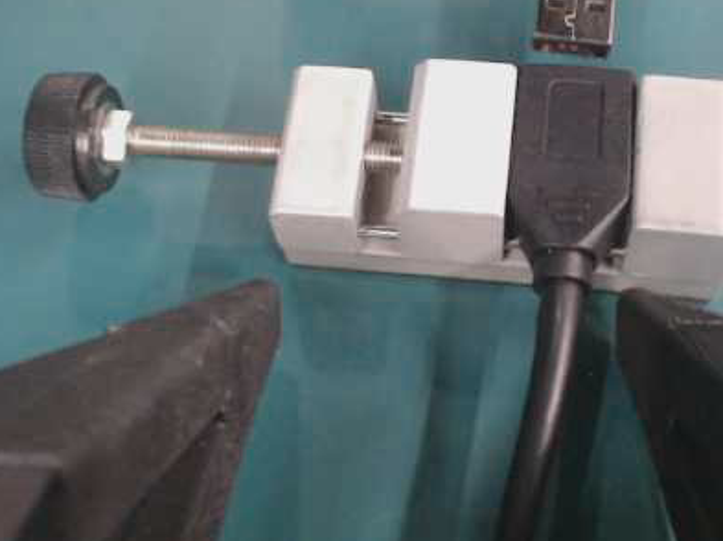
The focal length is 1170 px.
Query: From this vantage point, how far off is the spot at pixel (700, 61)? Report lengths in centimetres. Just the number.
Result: 18.5
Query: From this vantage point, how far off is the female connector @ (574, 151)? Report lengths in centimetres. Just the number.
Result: 15.6
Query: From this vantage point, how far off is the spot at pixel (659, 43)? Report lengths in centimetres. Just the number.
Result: 18.7
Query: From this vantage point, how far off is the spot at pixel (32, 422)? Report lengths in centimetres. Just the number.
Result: 10.5
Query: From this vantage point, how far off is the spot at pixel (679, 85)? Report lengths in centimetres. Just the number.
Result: 15.9
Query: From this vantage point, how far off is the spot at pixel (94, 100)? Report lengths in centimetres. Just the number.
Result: 16.5
